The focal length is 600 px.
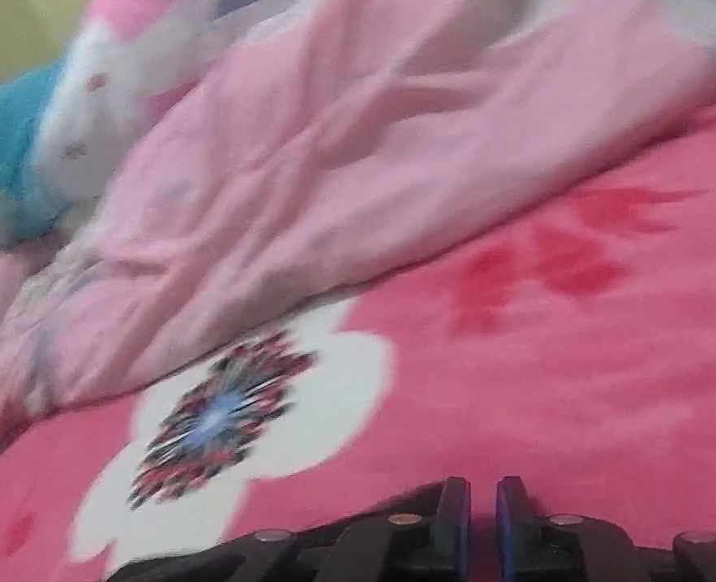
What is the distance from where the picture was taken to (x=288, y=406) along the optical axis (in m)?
0.291

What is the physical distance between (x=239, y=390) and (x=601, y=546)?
0.941ft

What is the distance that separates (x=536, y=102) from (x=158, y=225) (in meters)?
0.365

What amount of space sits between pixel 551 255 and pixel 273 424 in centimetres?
15.2

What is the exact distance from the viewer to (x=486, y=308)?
254mm

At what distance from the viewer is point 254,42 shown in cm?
48.4

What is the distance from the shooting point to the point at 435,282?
306 millimetres

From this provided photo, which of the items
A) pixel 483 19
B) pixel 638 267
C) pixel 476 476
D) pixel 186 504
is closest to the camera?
pixel 476 476

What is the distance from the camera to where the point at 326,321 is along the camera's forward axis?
1.140 ft

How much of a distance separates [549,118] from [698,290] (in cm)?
16.2

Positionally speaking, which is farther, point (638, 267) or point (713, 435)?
point (638, 267)

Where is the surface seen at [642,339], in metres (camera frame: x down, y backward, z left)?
(0.015, -0.179, -0.091)

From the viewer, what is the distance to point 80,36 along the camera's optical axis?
72.5 centimetres

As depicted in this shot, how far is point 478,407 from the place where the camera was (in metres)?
0.202

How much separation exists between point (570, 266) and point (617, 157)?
92 mm

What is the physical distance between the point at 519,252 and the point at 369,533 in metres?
0.212

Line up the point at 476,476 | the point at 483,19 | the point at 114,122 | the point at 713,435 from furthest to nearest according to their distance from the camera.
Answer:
the point at 114,122 → the point at 483,19 → the point at 476,476 → the point at 713,435

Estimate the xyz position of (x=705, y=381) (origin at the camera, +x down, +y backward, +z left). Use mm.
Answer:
(24, -148, -96)

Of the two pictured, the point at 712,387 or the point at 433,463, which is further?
the point at 433,463

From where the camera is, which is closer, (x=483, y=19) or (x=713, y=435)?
(x=713, y=435)

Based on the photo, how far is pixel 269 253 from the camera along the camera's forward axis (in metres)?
0.383

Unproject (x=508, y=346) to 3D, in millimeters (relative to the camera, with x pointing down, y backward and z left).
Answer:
(20, -222, -56)

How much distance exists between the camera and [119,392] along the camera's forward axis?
0.467 metres
